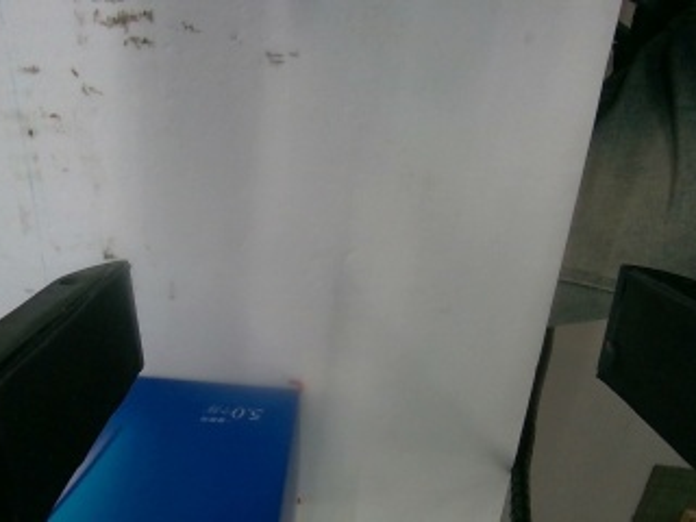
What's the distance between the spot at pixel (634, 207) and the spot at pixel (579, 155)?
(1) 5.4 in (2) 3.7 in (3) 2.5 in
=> 1
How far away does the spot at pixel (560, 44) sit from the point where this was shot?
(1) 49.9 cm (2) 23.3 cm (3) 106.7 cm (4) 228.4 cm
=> 2
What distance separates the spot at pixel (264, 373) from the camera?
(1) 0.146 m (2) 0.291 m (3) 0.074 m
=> 2
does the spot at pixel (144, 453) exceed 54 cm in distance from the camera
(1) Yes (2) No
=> 2
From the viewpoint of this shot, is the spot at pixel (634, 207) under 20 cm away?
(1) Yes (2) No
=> 2
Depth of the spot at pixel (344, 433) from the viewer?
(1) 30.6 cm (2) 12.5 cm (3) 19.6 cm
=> 1
